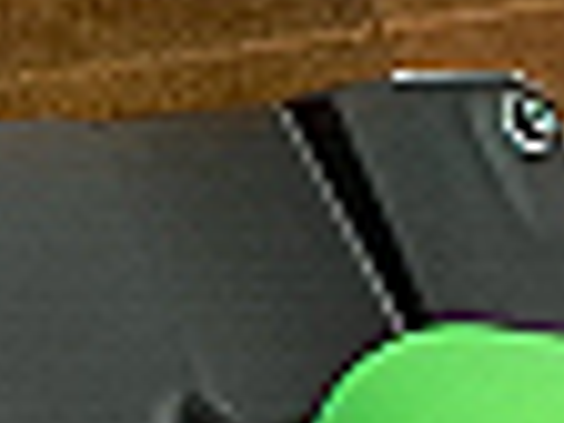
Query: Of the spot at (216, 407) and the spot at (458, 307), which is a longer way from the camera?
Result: spot at (458, 307)
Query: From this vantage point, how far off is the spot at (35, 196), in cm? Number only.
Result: 53.0
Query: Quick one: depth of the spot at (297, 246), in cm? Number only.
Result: 63.3
